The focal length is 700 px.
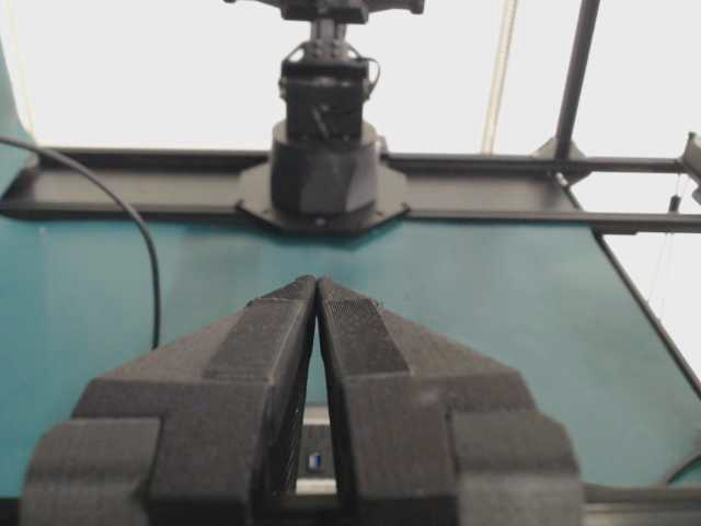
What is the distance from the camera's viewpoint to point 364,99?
694 mm

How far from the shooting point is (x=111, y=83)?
1.076m

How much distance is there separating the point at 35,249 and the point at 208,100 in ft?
1.563

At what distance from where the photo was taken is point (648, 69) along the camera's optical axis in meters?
1.124

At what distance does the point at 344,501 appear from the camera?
6.4cm

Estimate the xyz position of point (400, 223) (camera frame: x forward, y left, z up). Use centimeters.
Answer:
(78.0, -7.0, 4.0)

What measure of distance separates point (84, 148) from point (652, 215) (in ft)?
2.315

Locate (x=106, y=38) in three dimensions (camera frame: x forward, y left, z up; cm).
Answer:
(104.2, 34.6, 32.9)

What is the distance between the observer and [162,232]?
2.428 ft

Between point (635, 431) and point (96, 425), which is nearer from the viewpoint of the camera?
point (96, 425)

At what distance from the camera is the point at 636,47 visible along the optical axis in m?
1.101

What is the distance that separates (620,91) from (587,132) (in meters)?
0.110

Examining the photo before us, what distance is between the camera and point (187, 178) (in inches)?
33.84

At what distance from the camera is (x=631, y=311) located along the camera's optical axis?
0.650m

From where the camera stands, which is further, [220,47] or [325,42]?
[220,47]

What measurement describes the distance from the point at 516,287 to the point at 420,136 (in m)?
0.545

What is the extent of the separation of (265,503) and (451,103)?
3.692ft

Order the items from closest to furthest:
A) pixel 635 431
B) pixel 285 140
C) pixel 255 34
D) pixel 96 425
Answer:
1. pixel 96 425
2. pixel 635 431
3. pixel 285 140
4. pixel 255 34

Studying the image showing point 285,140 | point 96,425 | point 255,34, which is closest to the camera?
point 96,425

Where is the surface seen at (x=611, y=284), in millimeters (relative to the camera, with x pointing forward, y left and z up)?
(690, -272, -26)

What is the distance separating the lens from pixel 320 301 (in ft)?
0.360

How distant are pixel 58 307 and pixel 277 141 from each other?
272 millimetres

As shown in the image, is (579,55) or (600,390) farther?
(579,55)
